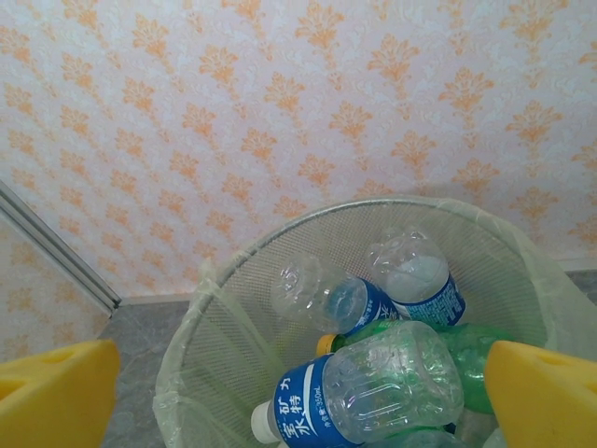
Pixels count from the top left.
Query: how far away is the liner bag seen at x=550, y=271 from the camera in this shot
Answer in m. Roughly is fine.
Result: 0.21 m.
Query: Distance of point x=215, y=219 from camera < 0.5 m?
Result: No.
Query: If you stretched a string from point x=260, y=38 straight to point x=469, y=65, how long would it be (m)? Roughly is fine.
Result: 0.25 m.
